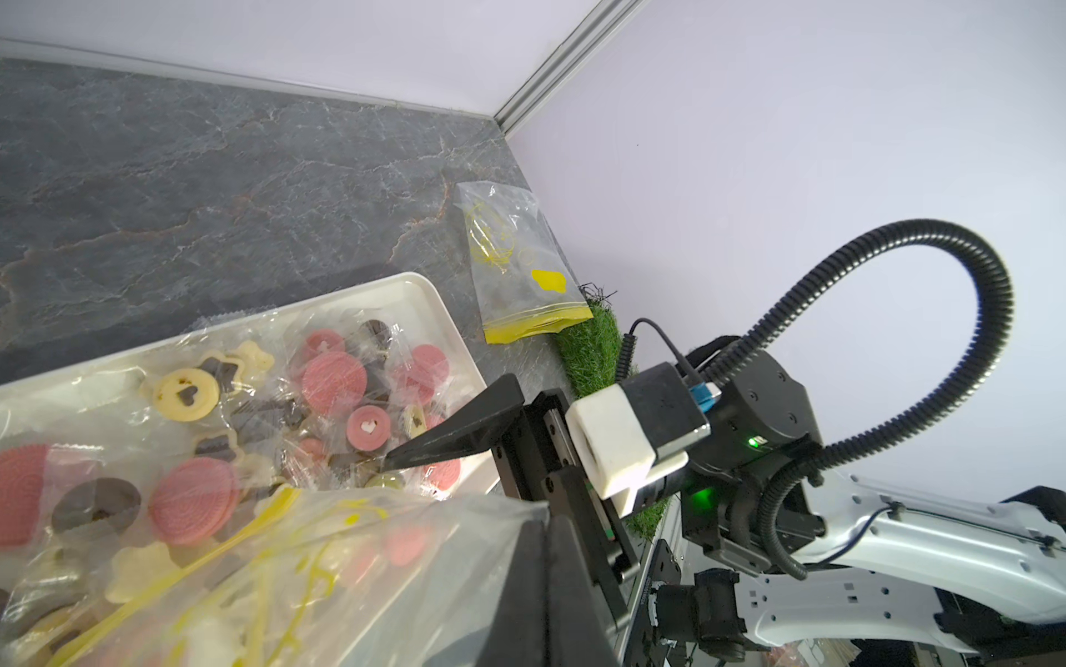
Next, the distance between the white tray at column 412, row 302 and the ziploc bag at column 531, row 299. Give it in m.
Straight-line distance, the white tray at column 412, row 302 to the ziploc bag at column 531, row 299: 0.150 m.
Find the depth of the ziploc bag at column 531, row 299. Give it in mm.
The camera is separated from the ziploc bag at column 531, row 299 by 483 mm.
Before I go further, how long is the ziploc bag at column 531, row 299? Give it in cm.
The maximum extent of the ziploc bag at column 531, row 299 is roughly 20.1 cm.
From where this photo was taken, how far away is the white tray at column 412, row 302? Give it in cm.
The white tray at column 412, row 302 appears at a camera distance of 40.1 cm.
